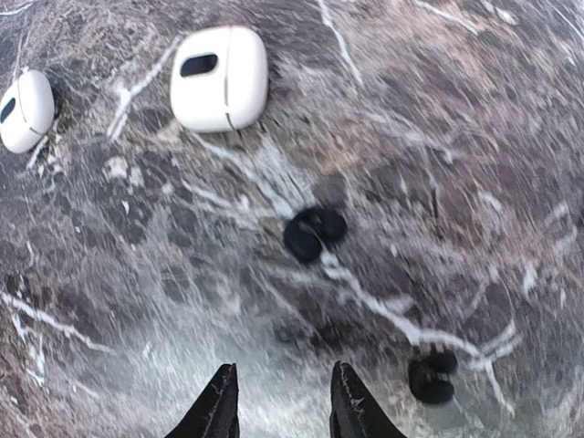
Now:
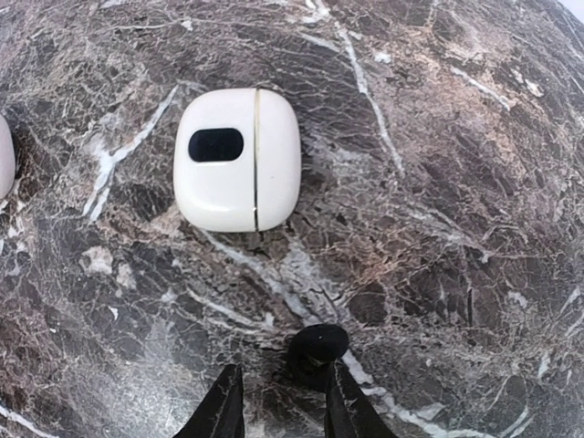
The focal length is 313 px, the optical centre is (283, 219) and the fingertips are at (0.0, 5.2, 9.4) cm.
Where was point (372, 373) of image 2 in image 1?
[337, 256]
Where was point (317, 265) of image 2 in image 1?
[285, 157]
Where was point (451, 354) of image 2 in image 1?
[418, 247]
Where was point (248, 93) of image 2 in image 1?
[225, 29]
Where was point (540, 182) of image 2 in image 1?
[512, 97]
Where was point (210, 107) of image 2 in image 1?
[196, 41]
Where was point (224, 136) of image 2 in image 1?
[204, 59]
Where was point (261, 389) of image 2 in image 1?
[238, 266]
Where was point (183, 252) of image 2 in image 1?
[181, 154]
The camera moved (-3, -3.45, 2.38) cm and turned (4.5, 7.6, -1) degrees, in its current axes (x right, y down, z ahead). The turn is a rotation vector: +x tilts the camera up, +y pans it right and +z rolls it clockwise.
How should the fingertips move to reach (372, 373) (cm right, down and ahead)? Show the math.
In image 1: (337, 256)
Lens distortion: too large to triangulate
Estimated depth ≈ 11.1 cm
Right of the camera ≈ 3.6 cm
Down from the camera ≈ 6.1 cm
Offset = (right, down, depth) − fingertips = (3.6, 6.1, 11.1) − (0.0, 5.2, 9.4) = (3.6, 0.9, 1.7) cm
Between the fingers? maybe
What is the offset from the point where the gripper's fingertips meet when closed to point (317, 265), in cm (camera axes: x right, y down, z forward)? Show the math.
In image 1: (285, 157)
Lens distortion: small
With the camera's turn undone = (285, 157) rotated by (-4.5, -7.6, 1) degrees = (244, 182)
Disparity in y = 182 − 265 = -83 px
Pixels from centre = 182 − 219 = -37 px
Depth = (focal length × move down − pixels from centre × move ahead) / disparity = (313 × (-3.45) − (-37) × 2.38) / (-83) = (-1079.85 − (-88.06)) / (-83) = -991.79 / (-83) = 11.9 cm
Right of the camera = (x − centre x) × depth / focal length = (317 − 283) × 11.9 / 313 = 1.3 cm
Down from the camera = (y − centre y) × depth / focal length = (265 − 219) × 11.9 / 313 = 1.7 cm
Offset = (right, down, depth) − fingertips = (1.3, 1.7, 11.9) − (0.0, 5.2, 9.4) = (1.3, -3.5, 2.5) cm
Between the fingers? no
